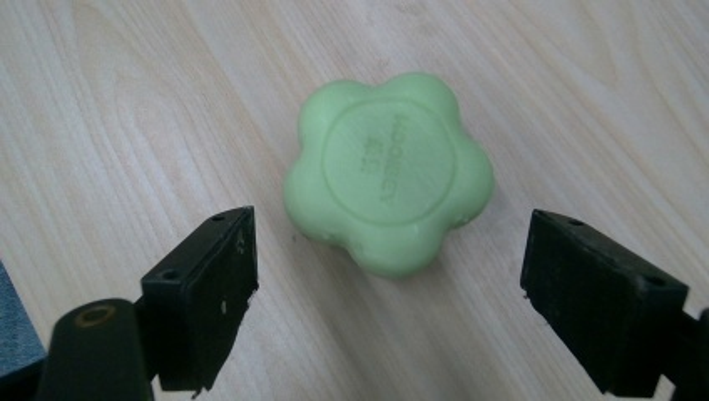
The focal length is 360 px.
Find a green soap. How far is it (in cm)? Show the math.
Position in the image: (390, 179)
Endpoints: (314, 237), (452, 96)
Size in the image = √((452 − 314)² + (237 − 96)²) = 197 px
Physical size ≈ 5.9 cm
Distance = focal length × physical size ÷ size in the image = 360 × 5.9 ÷ 197 = 10.8 cm
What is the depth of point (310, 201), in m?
0.103
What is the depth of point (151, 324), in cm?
6.3
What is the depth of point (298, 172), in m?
0.105
